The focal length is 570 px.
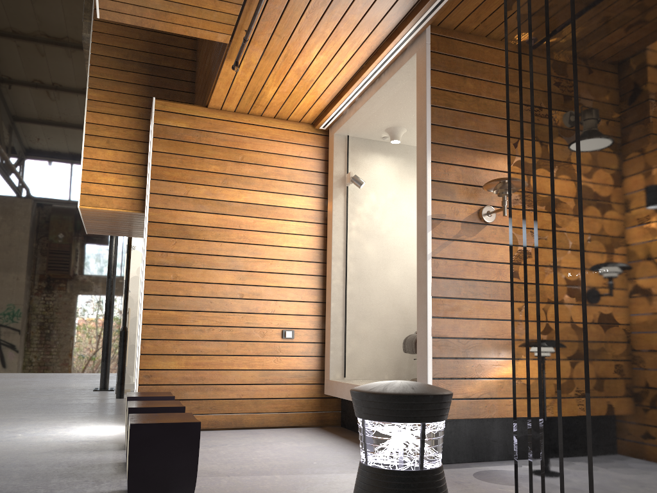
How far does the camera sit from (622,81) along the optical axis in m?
1.23

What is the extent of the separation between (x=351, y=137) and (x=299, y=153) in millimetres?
548

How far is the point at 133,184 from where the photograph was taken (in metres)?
6.34

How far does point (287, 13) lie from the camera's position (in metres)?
3.94

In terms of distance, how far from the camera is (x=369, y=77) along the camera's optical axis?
470 centimetres

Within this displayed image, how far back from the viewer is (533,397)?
4.16 ft

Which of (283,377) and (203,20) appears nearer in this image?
(203,20)

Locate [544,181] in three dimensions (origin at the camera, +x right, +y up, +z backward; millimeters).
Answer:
(493, 212, -1297)

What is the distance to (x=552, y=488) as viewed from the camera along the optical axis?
3.97 feet

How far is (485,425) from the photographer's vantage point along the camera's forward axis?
402 centimetres

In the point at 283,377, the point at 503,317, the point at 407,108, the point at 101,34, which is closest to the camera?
the point at 503,317

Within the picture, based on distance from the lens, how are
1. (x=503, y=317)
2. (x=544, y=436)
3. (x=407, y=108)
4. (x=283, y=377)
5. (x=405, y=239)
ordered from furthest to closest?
(x=405, y=239)
(x=283, y=377)
(x=407, y=108)
(x=503, y=317)
(x=544, y=436)

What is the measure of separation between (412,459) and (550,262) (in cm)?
57

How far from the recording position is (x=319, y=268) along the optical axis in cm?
573

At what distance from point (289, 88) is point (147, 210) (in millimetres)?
1697

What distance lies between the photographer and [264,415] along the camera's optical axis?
5373mm

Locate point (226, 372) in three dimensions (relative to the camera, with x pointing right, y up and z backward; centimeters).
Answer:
(-95, -91, -530)

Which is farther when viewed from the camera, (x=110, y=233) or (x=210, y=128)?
(x=110, y=233)

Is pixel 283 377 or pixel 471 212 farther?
pixel 283 377

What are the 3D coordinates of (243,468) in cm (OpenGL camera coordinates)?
(-54, -124, -363)

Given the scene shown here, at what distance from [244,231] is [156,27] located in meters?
1.99

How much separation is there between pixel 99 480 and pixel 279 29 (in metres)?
3.23

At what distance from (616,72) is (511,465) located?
325 centimetres
